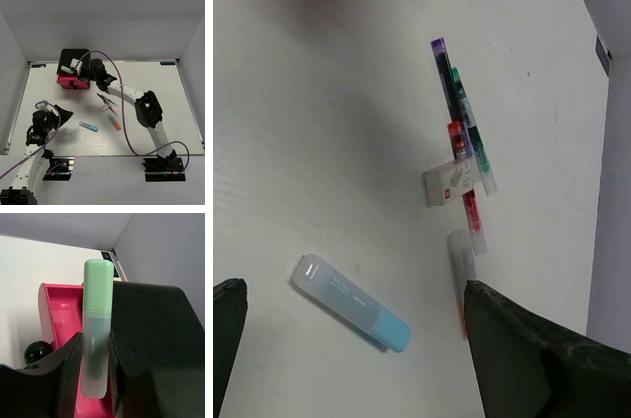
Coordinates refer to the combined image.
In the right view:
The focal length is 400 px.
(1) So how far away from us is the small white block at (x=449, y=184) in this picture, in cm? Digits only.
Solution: 35.3
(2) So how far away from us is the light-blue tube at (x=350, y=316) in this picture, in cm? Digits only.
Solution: 27.8
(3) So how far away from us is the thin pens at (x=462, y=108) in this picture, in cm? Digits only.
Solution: 37.7
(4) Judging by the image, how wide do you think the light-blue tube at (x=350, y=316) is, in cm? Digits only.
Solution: 2.3
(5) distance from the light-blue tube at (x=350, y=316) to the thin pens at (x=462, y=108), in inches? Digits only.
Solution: 9.0
